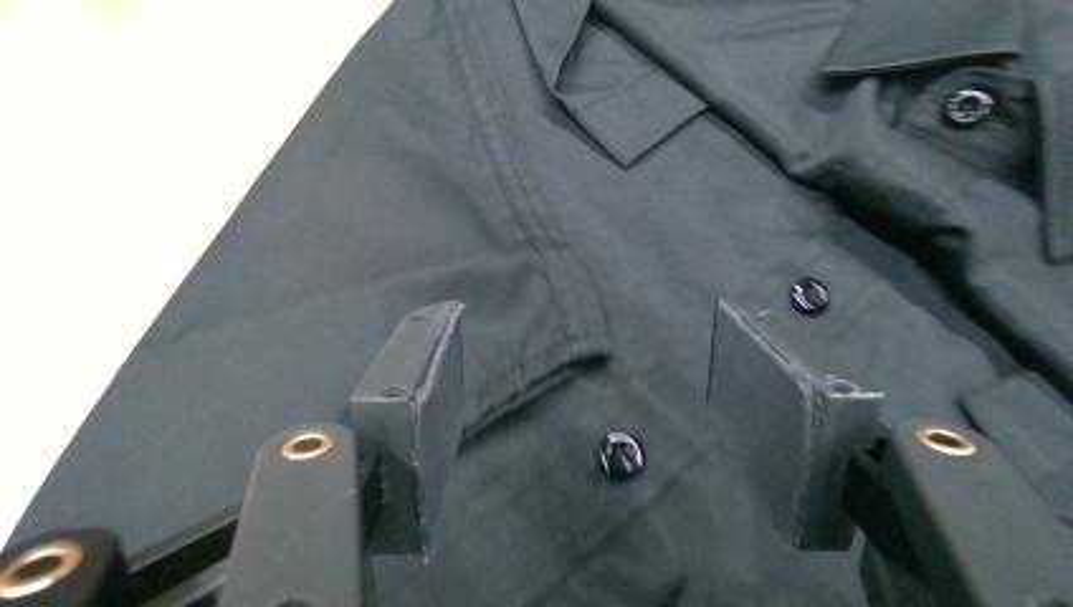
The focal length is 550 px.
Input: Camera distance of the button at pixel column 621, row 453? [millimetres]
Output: 137
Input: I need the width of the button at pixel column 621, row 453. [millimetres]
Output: 11
